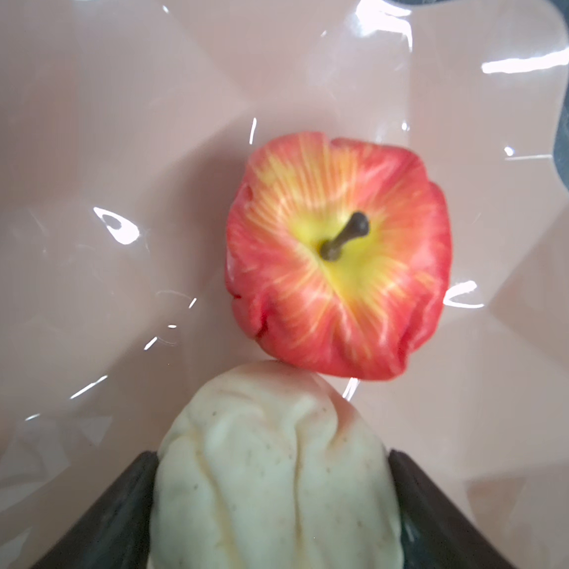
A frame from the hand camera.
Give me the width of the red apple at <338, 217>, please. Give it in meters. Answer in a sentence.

The span of the red apple at <338, 217> from edge to edge is 0.054 meters.

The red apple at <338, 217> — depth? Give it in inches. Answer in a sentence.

The camera is separated from the red apple at <338, 217> by 3.1 inches.

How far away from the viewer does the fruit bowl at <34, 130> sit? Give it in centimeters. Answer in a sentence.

Measured from the camera, the fruit bowl at <34, 130> is 9.6 centimeters away.

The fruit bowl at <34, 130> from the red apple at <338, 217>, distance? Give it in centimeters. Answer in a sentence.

Measured point to point, the fruit bowl at <34, 130> and the red apple at <338, 217> are 9.0 centimeters apart.

